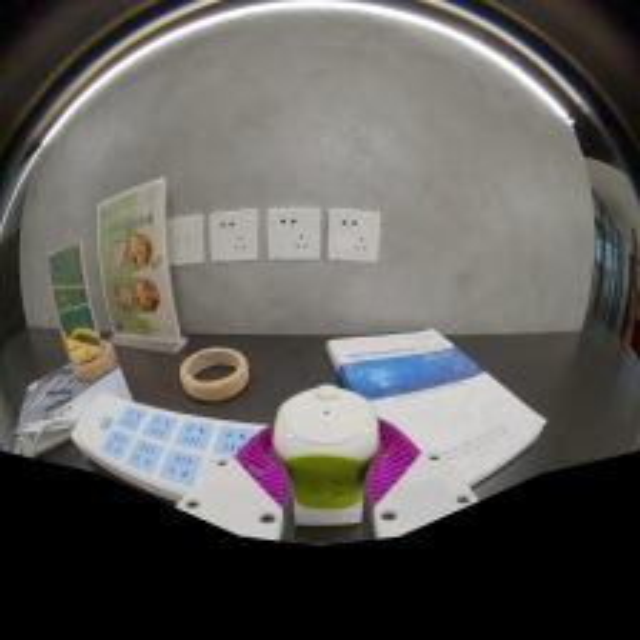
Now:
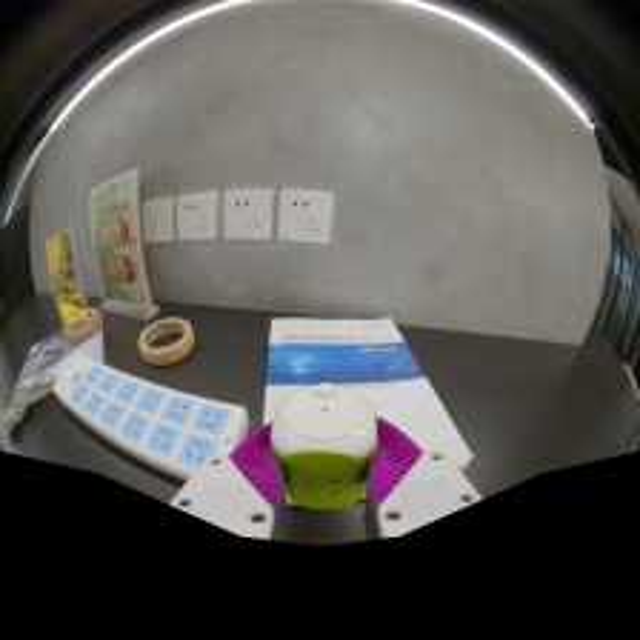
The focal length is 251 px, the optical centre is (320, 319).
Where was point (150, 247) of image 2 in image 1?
[176, 269]
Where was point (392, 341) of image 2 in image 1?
[445, 348]
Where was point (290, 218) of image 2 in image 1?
[339, 237]
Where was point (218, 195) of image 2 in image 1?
[259, 213]
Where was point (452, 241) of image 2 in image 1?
[478, 252]
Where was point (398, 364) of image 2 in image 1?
[460, 365]
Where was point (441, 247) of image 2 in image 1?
[470, 258]
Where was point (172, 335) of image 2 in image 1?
[220, 366]
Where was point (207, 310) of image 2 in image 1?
[245, 338]
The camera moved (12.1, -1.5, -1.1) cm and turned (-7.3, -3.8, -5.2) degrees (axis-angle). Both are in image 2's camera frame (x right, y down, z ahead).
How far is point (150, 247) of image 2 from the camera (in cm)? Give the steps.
In image 1: (176, 269)
Lens distortion: too large to triangulate
Depth by eye ~ 42.0 cm
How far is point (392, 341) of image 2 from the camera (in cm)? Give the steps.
In image 1: (445, 348)
Lens distortion: too large to triangulate
Depth by eye ~ 38.6 cm
